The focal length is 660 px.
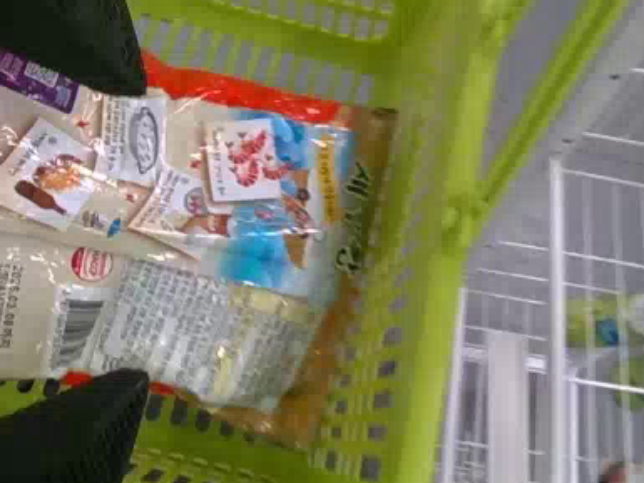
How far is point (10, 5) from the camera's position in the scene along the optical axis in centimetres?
11.9

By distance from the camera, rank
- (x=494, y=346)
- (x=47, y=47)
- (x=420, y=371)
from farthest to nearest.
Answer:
1. (x=494, y=346)
2. (x=420, y=371)
3. (x=47, y=47)

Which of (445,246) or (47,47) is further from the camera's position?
(445,246)

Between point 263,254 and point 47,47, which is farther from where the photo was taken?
point 263,254

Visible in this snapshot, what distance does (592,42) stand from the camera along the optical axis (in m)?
0.156

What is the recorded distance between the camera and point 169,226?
0.276 m

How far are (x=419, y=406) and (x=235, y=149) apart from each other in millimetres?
133

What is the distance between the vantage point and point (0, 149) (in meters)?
0.260

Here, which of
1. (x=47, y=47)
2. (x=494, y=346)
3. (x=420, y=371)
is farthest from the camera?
(x=494, y=346)

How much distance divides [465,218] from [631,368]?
0.553m

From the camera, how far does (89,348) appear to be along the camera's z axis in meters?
0.283

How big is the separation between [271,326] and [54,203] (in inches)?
3.89

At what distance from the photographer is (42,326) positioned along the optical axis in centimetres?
27.2

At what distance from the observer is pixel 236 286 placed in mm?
284

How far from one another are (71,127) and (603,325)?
1.972 feet

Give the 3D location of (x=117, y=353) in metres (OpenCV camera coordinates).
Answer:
(-0.083, 0.046, 0.283)

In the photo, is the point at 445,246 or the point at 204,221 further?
the point at 204,221

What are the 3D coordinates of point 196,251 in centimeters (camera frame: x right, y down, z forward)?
(-5.1, 0.4, 28.0)

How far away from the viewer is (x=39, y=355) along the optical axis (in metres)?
0.275

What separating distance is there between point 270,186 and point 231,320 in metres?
0.059

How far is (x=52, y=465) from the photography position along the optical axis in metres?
0.128

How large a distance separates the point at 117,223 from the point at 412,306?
122 mm

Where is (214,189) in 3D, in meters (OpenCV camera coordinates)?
(-0.044, -0.022, 0.281)
